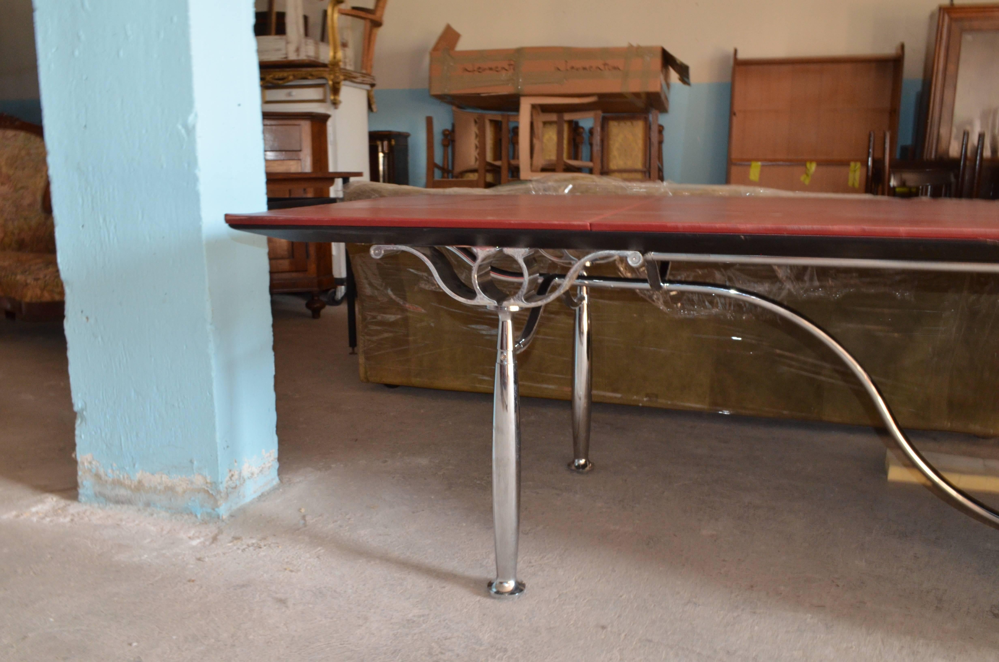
real length of the scrolled metal bracket, in metres? Roughly is fine. Just the number. -> 0.6
How far into the scene is the metal rod at (505, 462), counting from the camera, in metres? Roughly is fine. Just the number. -> 2.3
What's the end-to-end length of the metal rod at (505, 462), in metres? Roughly is fine. Just the number. -> 0.6
Length of the straight line joining the scrolled metal bracket at (487, 274) and the metal rod at (505, 462), in metres? Roughly is fine. Just the number. -> 0.4
